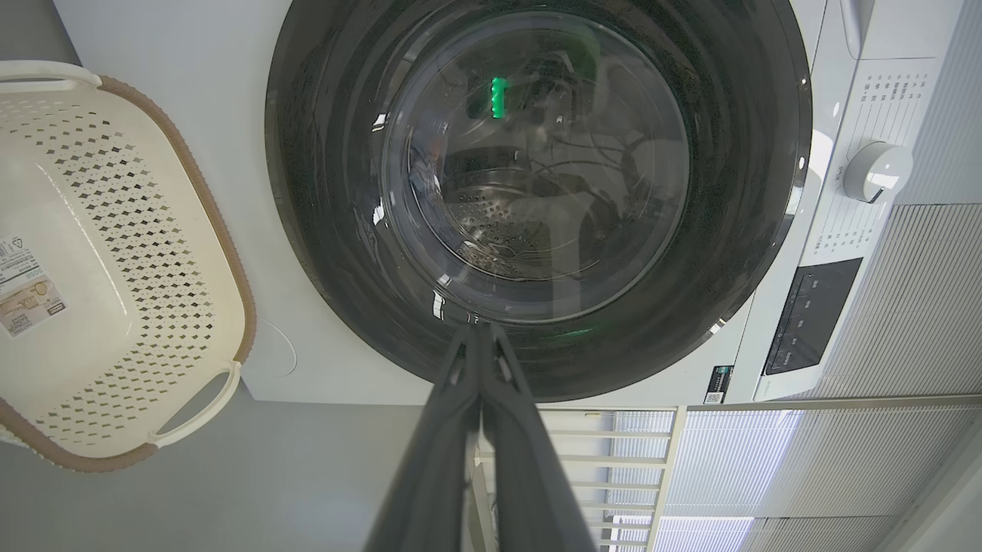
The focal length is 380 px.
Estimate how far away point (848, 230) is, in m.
0.329
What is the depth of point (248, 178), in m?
0.374
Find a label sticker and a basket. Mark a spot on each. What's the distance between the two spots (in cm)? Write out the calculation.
Label sticker: at (721, 370), depth ≈ 41.5 cm
Basket: at (127, 315), depth ≈ 40.1 cm
Offset in the image plane ≈ 66.2 cm
Depth offset = 41.5 - 40.1 = 1.4 cm
Distance = √(offset in the image plane² + depth offset²) = √(66.2² + 1.4²) = 66.2 cm
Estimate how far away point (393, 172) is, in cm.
37.3
